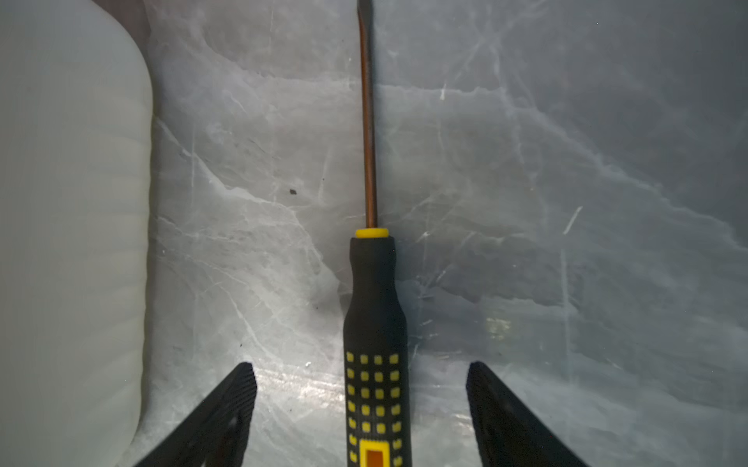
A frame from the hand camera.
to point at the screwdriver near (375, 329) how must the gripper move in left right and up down You point straight at the screwdriver near (375, 329) after moving 0.4 cm right and 1.2 cm up.
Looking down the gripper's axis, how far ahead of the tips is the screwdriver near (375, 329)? Depth-wise, along the approach, the screwdriver near (375, 329) lies in front of the fingers by 1.0 cm.
